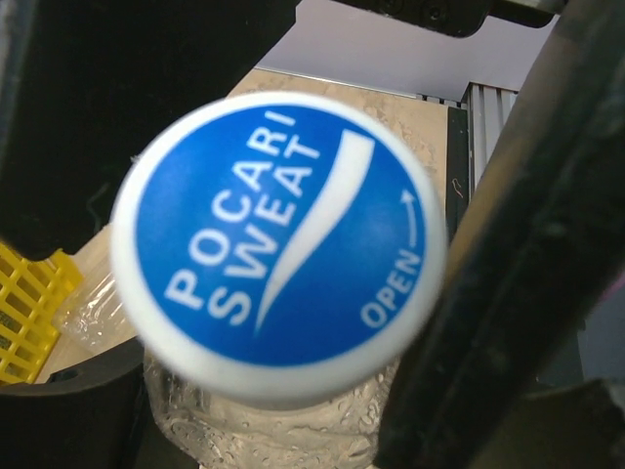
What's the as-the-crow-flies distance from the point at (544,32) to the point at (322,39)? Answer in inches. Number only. 13.0
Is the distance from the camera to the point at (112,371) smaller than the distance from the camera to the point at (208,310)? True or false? false
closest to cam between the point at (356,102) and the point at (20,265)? point at (20,265)
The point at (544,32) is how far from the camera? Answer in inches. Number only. 21.5
